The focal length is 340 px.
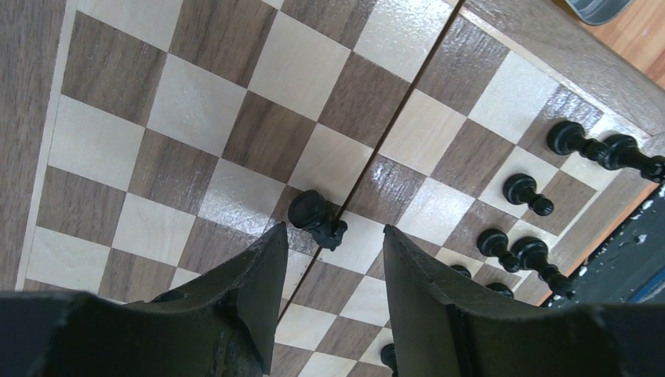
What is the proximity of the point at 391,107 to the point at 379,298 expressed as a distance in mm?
104

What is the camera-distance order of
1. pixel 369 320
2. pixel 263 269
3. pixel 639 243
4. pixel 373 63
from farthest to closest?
pixel 639 243
pixel 369 320
pixel 373 63
pixel 263 269

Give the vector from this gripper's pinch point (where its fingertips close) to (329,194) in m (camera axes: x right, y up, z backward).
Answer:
(-0.003, 0.016, -0.005)

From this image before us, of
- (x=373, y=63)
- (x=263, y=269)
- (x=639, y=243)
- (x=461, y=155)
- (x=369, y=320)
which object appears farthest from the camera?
(x=639, y=243)

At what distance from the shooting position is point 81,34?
0.379 ft

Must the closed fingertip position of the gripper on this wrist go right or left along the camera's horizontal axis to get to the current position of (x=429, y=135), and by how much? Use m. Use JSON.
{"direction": "right", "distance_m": 0.041}

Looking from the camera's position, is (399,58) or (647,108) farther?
(647,108)

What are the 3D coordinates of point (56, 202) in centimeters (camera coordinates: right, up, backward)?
(-11.8, -0.4, -14.1)

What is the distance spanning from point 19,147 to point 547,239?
24.8 centimetres

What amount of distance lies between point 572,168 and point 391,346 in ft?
0.457

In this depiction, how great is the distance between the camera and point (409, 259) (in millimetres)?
102

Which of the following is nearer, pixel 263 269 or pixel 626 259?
pixel 263 269

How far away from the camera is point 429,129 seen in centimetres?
14.7

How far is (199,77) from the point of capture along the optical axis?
12.6cm

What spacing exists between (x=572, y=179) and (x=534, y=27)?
3.13 inches

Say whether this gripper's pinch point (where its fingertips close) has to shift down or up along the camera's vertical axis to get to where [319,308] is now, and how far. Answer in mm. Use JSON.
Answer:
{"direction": "down", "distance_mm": 46}

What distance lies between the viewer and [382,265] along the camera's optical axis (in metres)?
0.177

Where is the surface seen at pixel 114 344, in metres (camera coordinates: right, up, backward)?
(-0.025, -0.017, -0.037)

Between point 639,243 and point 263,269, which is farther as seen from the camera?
point 639,243

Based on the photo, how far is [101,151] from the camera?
0.134 metres

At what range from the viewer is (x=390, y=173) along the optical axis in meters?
0.154

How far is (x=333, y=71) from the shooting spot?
131 millimetres

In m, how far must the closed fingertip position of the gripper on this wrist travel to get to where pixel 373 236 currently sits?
0.027

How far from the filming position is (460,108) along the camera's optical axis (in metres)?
0.144

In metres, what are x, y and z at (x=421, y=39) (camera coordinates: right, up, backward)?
(0.032, 0.058, -0.130)

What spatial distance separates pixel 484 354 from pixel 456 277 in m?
0.037
